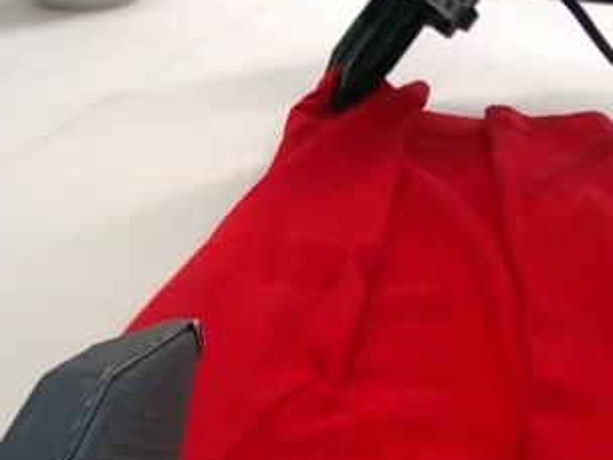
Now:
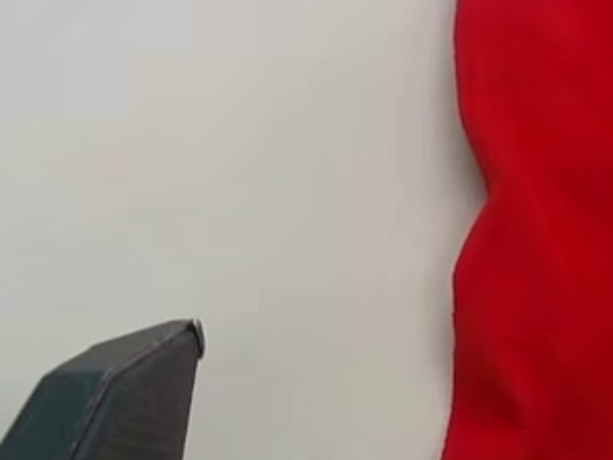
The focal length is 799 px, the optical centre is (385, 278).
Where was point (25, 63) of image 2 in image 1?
out of view
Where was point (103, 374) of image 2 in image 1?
on the gripper
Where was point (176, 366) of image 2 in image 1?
on the gripper
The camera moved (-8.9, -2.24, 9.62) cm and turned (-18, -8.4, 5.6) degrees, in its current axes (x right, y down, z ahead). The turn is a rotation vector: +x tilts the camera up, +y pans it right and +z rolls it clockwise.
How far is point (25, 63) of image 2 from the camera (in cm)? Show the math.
In image 1: out of view, so can't triangulate
Estimated depth ≈ 25.2 cm
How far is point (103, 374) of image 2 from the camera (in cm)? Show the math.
In image 1: it moves with the camera, so can't triangulate
Estimated depth ≈ 7.4 cm
